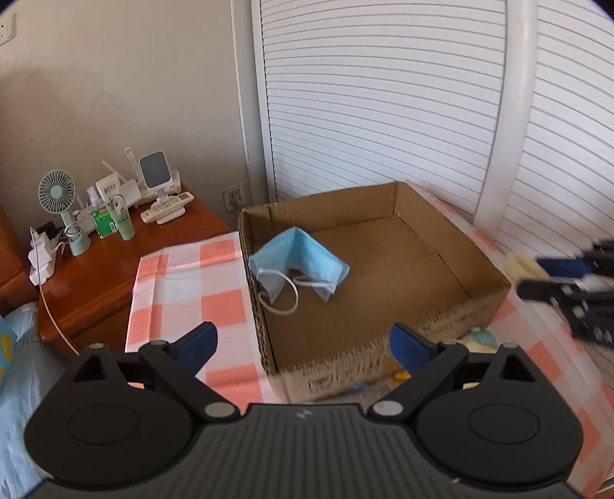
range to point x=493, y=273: 0.260 m.
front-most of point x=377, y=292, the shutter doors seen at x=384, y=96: Point x=377, y=292.
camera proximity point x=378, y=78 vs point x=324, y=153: Point x=378, y=78.
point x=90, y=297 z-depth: 0.432 m.
